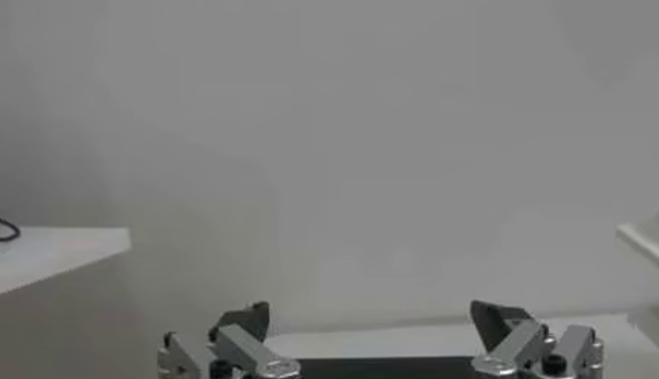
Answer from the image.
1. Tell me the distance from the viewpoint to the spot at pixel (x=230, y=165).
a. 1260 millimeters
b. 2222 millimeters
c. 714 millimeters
c
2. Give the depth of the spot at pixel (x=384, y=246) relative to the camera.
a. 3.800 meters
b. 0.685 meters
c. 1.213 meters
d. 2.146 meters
b
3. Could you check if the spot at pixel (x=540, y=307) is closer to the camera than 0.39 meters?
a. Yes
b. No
b
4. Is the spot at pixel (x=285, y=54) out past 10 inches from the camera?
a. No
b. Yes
b
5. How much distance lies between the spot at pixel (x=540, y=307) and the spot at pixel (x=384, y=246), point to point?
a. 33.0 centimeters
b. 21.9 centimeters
b
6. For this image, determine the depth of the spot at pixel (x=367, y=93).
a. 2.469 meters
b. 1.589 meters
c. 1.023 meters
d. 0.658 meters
d
